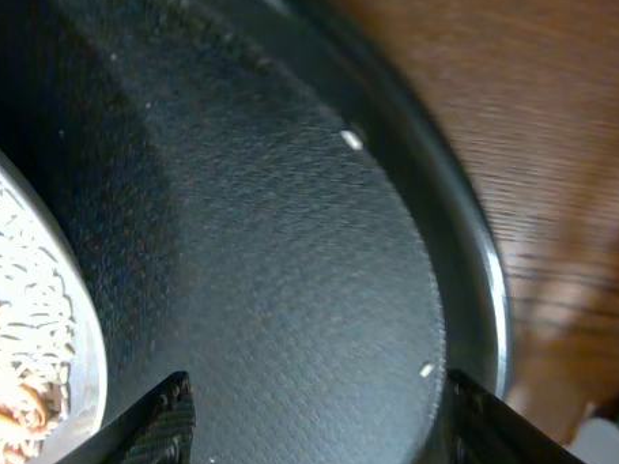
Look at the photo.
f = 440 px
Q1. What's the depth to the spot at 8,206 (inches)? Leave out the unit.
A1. 4.3

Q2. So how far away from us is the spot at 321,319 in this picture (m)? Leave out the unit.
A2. 0.151

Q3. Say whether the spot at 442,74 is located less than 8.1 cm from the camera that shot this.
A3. nope

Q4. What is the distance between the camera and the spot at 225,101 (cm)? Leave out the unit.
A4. 11.3

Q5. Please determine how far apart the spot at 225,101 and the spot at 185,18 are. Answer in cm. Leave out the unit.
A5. 2.0

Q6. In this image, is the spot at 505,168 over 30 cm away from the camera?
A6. nope

